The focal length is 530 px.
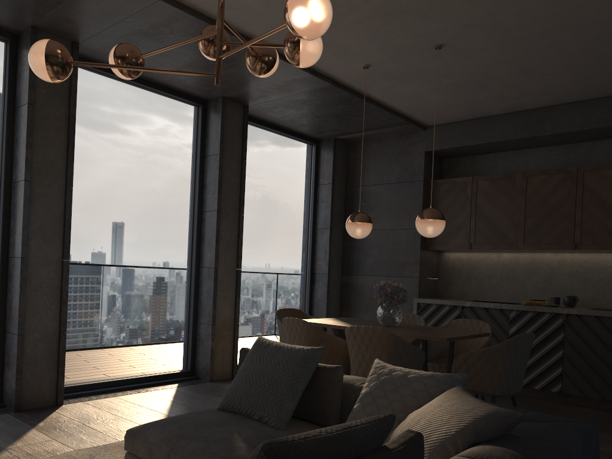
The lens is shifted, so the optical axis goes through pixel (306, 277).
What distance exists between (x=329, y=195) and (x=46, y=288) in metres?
3.83

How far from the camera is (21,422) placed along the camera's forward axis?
12.7ft

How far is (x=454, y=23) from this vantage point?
387cm

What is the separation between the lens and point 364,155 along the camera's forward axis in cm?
705

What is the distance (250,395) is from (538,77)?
396cm

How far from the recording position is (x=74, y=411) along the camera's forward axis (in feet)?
13.8

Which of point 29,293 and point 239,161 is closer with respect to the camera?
point 29,293

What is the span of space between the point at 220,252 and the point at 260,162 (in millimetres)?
1416

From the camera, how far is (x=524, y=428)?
2089 mm

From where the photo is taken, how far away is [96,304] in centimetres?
489

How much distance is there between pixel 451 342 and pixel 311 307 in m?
3.05

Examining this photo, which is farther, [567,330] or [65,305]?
[567,330]

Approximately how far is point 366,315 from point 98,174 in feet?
12.2

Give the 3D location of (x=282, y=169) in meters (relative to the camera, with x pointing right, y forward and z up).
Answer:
(-0.30, 6.69, 1.37)

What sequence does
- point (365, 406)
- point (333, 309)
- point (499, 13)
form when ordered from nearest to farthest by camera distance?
1. point (365, 406)
2. point (499, 13)
3. point (333, 309)

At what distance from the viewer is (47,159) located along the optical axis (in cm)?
425

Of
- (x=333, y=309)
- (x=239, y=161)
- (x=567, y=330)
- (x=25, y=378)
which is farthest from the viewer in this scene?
(x=333, y=309)

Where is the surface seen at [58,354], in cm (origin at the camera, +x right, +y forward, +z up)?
(-204, 436, -63)

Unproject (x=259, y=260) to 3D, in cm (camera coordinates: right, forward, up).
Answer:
(-57, 644, 21)

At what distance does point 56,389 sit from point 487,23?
4.41 m

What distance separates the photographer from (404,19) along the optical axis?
3.84 meters

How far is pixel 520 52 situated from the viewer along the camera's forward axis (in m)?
4.29

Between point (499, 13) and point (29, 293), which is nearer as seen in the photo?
point (499, 13)
